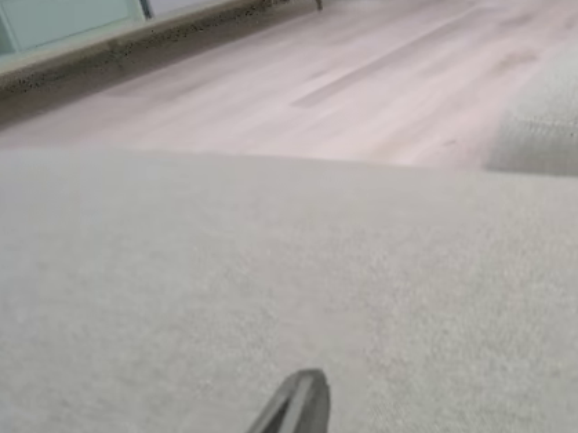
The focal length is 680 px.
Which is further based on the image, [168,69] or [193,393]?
[168,69]

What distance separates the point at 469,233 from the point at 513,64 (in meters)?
1.861

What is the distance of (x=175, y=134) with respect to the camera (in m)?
1.908

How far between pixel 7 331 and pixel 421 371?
0.538 feet

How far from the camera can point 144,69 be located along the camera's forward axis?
2702 mm

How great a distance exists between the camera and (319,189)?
0.360 metres

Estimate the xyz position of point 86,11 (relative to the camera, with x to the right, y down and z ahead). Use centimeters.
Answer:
(-60.0, -61.6, 242.8)

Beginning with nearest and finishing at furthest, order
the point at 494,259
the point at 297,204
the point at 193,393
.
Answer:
the point at 193,393, the point at 494,259, the point at 297,204

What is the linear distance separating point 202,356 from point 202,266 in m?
0.067

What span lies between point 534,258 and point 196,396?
0.416ft

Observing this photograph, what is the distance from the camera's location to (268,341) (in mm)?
226

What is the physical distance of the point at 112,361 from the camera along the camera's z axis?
0.239m

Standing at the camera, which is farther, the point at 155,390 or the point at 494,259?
the point at 494,259

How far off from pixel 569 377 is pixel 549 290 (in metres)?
0.049

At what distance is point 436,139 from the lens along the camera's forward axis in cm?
152.0

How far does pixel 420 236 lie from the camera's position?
0.912ft

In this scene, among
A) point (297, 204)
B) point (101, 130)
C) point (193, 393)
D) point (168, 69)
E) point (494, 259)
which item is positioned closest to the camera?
point (193, 393)

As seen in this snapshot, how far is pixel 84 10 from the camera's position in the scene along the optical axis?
2427mm

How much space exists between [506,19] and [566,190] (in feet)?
7.944

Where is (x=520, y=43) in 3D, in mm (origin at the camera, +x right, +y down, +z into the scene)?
(734, -559, 2178)

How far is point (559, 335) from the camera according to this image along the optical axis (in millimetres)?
191

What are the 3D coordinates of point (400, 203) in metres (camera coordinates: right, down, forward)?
(0.051, -0.007, 0.317)

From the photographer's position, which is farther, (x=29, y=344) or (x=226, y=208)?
(x=226, y=208)
